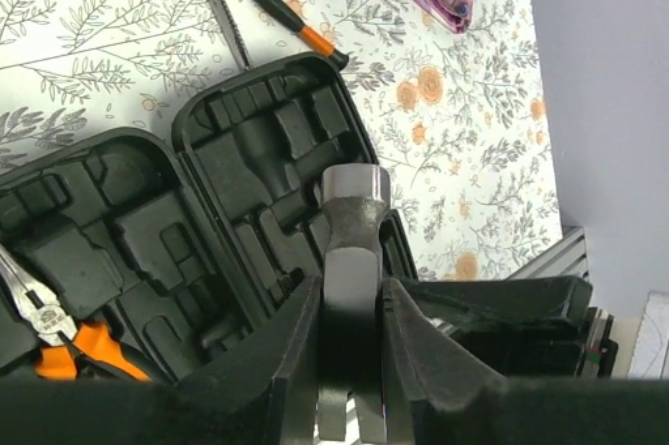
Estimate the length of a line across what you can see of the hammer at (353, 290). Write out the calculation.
True span ≈ 6.0 cm
Edge pixels: (351, 389), (356, 163)
Span in the image = sqrt((356 - 351)^2 + (389 - 163)^2) = 226 px
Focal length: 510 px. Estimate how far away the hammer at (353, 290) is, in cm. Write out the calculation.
Depth = focal length * true span / span in the image = 510 * 6.0 / 226 = 13.5 cm
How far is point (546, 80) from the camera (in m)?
0.725
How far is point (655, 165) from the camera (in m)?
0.668
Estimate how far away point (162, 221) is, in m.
0.303
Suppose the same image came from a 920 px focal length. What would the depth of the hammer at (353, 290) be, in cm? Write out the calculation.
Depth = focal length * true span / span in the image = 920 * 6.0 / 226 = 24.4 cm
